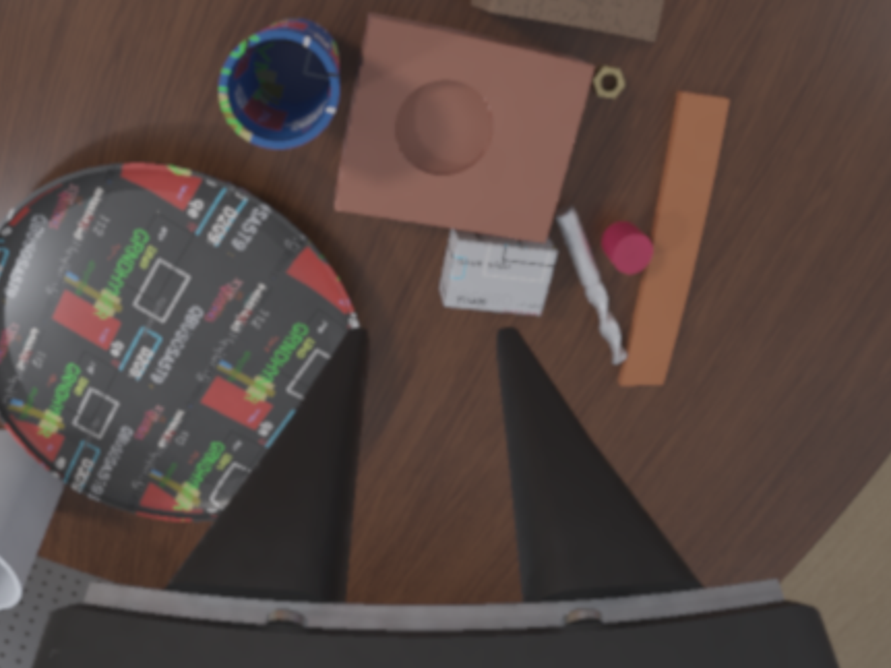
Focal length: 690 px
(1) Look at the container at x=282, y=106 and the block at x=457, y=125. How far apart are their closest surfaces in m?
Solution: approximately 0.01 m
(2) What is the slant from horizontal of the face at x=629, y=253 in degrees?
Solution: approximately 1 deg
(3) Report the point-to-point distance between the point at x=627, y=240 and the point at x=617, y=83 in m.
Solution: approximately 0.09 m
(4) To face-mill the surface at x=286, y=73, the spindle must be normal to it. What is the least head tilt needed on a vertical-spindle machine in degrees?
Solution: approximately 0 deg
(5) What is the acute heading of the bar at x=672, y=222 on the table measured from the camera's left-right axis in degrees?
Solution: approximately 85 deg
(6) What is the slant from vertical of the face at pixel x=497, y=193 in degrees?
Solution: approximately 90 deg
